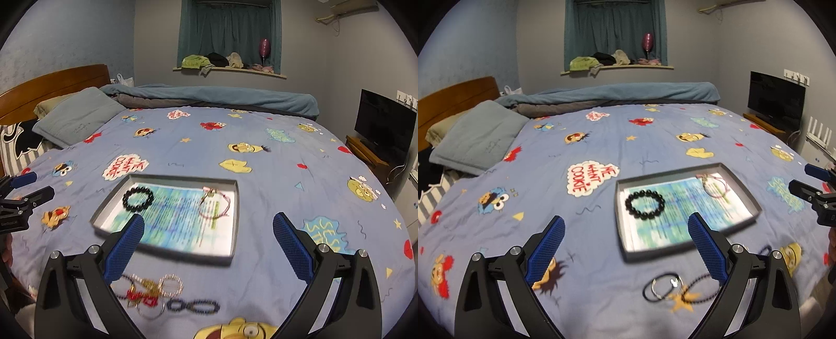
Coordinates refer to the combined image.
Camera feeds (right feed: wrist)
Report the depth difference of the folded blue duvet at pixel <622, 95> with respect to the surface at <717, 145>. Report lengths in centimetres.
about 54.1 cm
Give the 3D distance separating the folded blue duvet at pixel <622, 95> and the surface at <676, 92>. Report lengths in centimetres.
about 42.7 cm
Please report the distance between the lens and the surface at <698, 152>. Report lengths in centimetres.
about 51.7 cm
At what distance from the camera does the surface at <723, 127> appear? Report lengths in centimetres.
about 70.3 cm
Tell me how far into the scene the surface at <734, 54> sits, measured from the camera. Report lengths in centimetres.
about 131.1 cm
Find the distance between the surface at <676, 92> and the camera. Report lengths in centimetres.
about 110.4 cm
